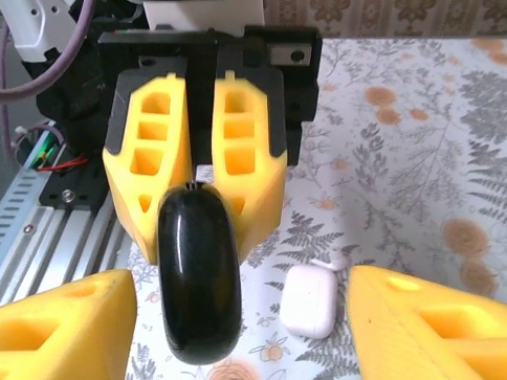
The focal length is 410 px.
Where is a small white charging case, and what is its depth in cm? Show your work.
Position in the image: (312, 300)
Edges: (305, 335), (312, 266)
Apparent size = √((312 - 305)² + (335 - 266)²) = 69 px
Real size ≈ 5.6 cm
Distance = focal length × real size / apparent size = 410 × 5.6 / 69 = 33.3 cm
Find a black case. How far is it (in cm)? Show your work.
Position in the image: (199, 284)
Edges: (159, 276), (239, 271)
Apparent size = √((239 - 159)² + (276 - 271)²) = 80 px
Real size ≈ 2.0 cm
Distance = focal length × real size / apparent size = 410 × 2.0 / 80 = 10.2 cm
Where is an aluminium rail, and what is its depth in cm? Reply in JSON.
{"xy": [36, 238], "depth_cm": 41.7}
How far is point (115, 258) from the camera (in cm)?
40.4
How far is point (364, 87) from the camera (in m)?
0.558
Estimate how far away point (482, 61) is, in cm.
58.3
